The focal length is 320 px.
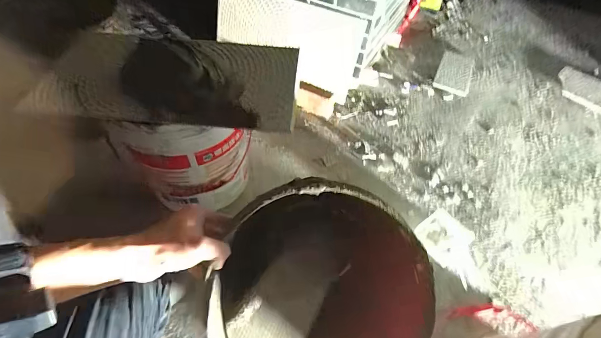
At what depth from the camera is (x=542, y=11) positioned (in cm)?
182.5

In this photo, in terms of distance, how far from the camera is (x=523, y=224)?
0.909 m

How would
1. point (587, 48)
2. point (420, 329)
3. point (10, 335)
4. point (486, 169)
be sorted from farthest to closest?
point (587, 48) → point (486, 169) → point (420, 329) → point (10, 335)

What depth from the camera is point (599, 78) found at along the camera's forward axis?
4.488ft

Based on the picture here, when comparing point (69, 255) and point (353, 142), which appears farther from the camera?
point (353, 142)

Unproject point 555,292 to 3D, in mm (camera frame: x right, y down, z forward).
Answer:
(633, 305, 787)

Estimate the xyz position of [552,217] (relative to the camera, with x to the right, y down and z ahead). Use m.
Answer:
(0.739, 0.141, 0.930)

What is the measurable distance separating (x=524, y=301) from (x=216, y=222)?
0.783 meters

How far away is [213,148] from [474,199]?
776mm

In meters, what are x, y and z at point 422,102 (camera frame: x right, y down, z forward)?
(0.471, -0.257, 1.228)

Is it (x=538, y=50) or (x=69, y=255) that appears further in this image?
(x=538, y=50)

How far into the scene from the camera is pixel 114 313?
46.6cm

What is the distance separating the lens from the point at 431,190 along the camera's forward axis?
96.1 cm

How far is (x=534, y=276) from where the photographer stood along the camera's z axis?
2.664 feet

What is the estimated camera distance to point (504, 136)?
3.709ft

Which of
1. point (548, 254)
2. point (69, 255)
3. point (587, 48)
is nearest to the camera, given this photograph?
point (69, 255)

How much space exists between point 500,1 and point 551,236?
1.607 metres

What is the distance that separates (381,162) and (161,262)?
2.632ft

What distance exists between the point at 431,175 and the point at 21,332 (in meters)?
0.984

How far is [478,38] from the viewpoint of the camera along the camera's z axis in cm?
157.9

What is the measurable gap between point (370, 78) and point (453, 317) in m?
0.883

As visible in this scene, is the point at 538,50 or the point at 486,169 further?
the point at 538,50

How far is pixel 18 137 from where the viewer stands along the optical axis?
21.70 inches
